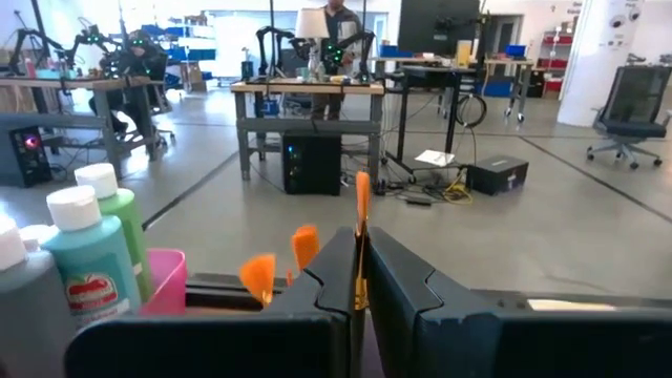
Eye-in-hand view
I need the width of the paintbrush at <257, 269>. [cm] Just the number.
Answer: 1.5
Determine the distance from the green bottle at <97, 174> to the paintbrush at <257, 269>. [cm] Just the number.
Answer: 20.2
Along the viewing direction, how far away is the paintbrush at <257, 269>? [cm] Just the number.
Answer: 15.9
